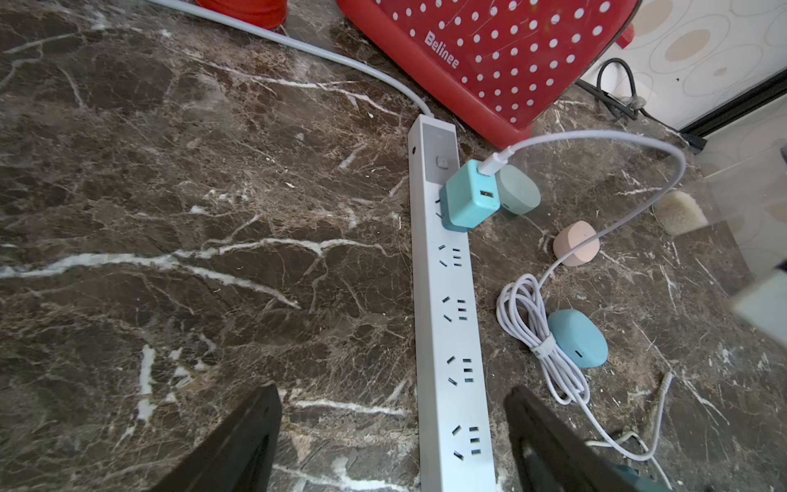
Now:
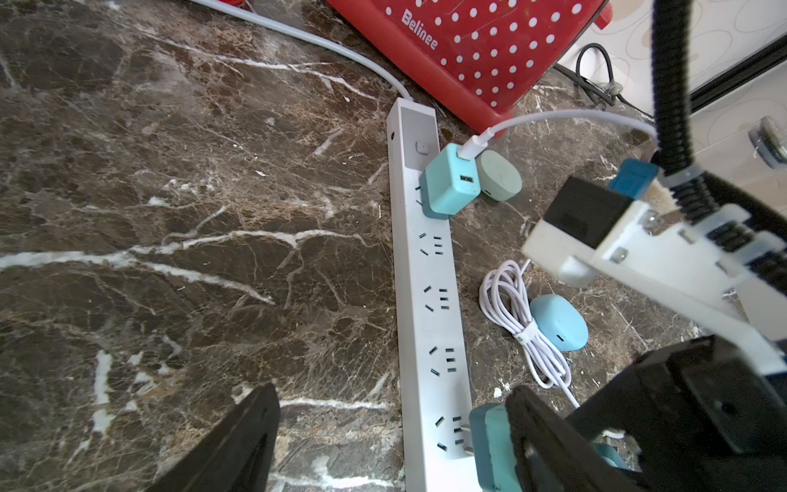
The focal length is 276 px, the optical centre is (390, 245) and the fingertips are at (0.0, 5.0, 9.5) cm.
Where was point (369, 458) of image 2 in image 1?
[386, 463]
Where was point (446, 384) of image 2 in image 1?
[463, 394]
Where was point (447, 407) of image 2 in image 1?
[464, 417]
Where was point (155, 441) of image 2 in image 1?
[191, 432]
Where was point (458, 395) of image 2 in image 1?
[475, 405]
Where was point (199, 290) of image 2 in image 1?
[232, 292]
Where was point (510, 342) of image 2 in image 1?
[527, 356]
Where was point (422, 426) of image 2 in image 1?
[439, 433]
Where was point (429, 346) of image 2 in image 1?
[447, 355]
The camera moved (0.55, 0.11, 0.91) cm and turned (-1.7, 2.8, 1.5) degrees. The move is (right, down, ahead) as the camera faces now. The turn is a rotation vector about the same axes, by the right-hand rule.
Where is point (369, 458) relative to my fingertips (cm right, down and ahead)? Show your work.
Same point in image 1: (386, 463)
Lens distortion: small
Corrected for the turn = (386, 463) rotated by (1.7, -2.8, -1.5) degrees = (378, 450)
Parallax in x = 378 - 369 = 9 px, too small to triangulate
Depth ≈ 18.9 cm
Right of the camera ≈ -1.5 cm
Down from the camera ≈ 13.7 cm
Offset = (right, down, depth) - fingertips = (-1.5, 13.7, 18.9) - (0.0, 5.0, 9.5) = (-1.5, 8.7, 9.4) cm
Would closing now pinch that exact spot? no
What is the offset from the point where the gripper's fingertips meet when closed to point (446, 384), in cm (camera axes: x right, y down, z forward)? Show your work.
Same point in image 1: (463, 394)
Lens distortion: small
Corrected for the turn = (463, 394) rotated by (1.7, -2.8, -1.5) degrees = (451, 380)
Parallax in x = 451 - 446 = 5 px, too small to triangulate
Depth ≈ 19.5 cm
Right of the camera ≈ 4.0 cm
Down from the camera ≈ 9.2 cm
Offset = (right, down, depth) - fingertips = (4.0, 9.2, 19.5) - (0.0, 5.0, 9.5) = (4.0, 4.2, 10.0) cm
Would closing now pinch that exact spot? no
